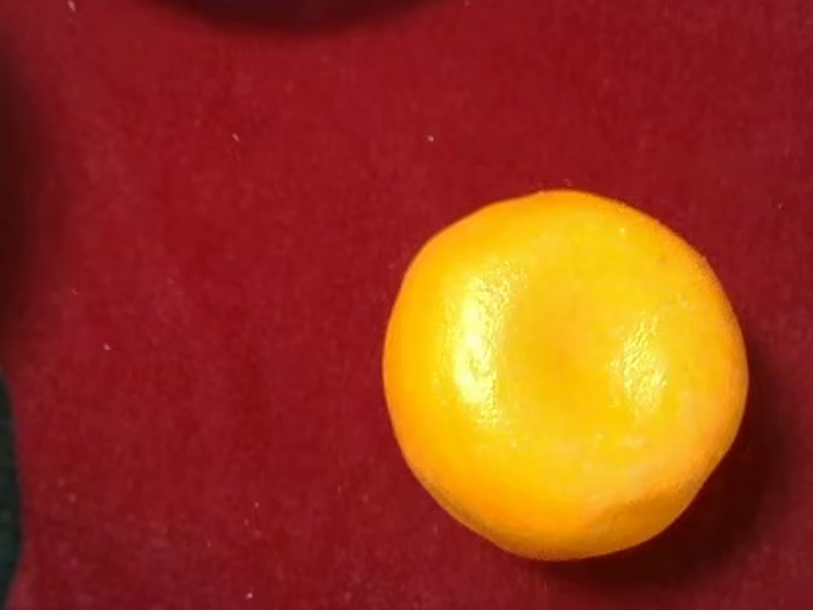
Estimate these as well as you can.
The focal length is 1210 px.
<question>Give me the width of the small dimpled orange mandarin @ (567,352), please. Use inches. No need to be exact. Just the number.</question>
<answer>3</answer>
<question>Estimate the distance from the camera to the small dimpled orange mandarin @ (567,352). Use inches. No need to be exact. Just the number.</question>
<answer>9</answer>
